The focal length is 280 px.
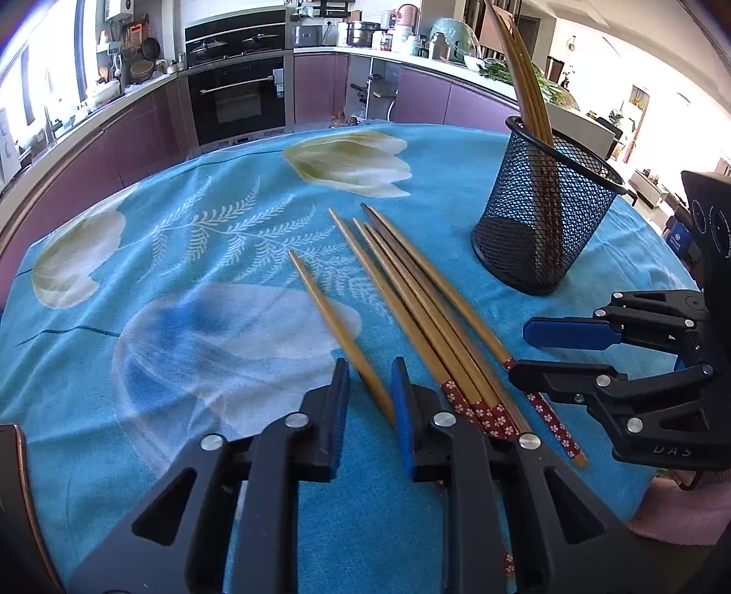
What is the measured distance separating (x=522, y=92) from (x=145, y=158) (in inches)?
57.97

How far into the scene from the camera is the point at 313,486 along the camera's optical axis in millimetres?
94

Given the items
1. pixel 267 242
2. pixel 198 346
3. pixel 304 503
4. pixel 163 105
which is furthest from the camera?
pixel 163 105

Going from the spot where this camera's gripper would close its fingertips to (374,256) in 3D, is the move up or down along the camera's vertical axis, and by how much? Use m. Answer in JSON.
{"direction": "up", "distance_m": 0.059}

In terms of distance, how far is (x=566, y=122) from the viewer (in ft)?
1.851

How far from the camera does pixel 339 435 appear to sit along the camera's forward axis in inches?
3.07

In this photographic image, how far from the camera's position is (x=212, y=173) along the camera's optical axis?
0.208 m

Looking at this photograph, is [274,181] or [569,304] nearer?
[569,304]

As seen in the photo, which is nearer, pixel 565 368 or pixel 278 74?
pixel 565 368

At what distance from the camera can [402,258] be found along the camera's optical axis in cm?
17.6

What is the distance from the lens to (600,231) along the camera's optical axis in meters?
0.242

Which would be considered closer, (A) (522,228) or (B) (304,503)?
(B) (304,503)

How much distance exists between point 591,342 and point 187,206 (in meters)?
0.295

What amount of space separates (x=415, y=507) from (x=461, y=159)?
0.324 m

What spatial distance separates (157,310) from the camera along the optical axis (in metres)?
0.134

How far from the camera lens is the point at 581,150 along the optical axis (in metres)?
0.141

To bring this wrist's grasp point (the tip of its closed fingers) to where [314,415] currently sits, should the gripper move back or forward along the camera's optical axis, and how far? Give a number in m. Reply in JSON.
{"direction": "back", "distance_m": 0.048}

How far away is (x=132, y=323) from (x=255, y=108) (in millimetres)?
2313

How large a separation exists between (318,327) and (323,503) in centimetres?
8.6

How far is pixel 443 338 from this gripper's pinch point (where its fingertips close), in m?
0.042

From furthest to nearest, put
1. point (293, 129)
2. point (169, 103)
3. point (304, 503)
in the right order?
point (293, 129) > point (169, 103) > point (304, 503)

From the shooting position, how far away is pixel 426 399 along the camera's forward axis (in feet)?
0.302

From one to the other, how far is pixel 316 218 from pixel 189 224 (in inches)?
3.90

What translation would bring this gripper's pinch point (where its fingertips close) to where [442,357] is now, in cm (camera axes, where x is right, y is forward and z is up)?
(3.7, 0.3, 0.4)

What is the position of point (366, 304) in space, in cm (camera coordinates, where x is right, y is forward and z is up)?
(-0.1, 15.4, -0.5)

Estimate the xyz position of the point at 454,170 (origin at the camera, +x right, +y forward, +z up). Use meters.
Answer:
(0.091, 0.267, 0.132)

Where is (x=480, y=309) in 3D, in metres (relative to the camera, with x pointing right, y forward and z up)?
(0.067, 0.159, -0.009)
